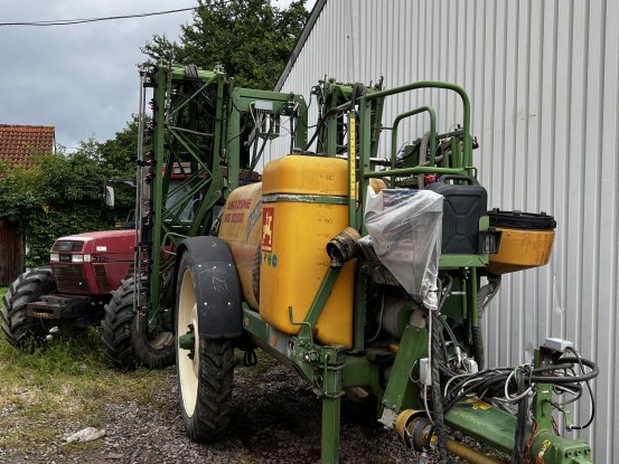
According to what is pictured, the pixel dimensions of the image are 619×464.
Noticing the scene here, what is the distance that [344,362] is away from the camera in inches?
126

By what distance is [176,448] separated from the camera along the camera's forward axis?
454cm

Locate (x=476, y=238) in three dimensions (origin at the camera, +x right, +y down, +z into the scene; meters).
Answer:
(0.77, 0.03, 2.90)

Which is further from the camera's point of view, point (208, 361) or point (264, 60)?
point (264, 60)

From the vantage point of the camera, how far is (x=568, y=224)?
420cm

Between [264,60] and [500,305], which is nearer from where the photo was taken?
[500,305]

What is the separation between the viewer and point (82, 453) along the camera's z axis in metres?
4.54

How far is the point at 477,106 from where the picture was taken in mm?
5313

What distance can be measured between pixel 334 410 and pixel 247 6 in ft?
88.3

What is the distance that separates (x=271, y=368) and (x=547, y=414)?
474cm

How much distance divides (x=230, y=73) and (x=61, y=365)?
19831 mm

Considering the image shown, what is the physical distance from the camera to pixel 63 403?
5.76 m

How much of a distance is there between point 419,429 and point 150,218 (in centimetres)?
371

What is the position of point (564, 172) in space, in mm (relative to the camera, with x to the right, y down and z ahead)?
(1754, -409, 4256)

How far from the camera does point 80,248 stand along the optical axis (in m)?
7.61

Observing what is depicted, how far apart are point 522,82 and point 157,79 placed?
10.0 ft

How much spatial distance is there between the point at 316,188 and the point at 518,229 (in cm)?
105

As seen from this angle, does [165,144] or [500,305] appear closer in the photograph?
[500,305]

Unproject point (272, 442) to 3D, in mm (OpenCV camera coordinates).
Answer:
(-269, 1543, 4638)

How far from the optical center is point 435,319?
2.89 meters

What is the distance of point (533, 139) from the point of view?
181 inches

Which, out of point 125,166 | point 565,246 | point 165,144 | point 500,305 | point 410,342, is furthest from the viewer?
point 125,166

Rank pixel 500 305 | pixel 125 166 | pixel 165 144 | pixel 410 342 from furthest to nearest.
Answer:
pixel 125 166 → pixel 165 144 → pixel 500 305 → pixel 410 342
